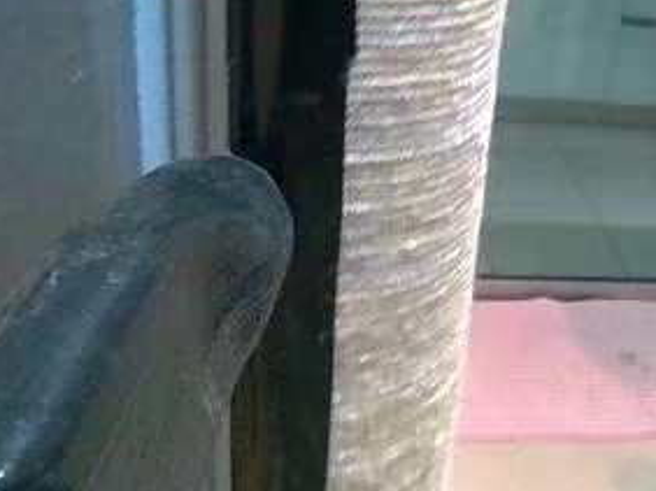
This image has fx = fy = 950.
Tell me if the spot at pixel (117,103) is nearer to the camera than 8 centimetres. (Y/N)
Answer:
N.
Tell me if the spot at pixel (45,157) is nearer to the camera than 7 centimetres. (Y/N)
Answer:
N.
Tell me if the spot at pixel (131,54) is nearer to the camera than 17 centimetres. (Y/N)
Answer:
Y.
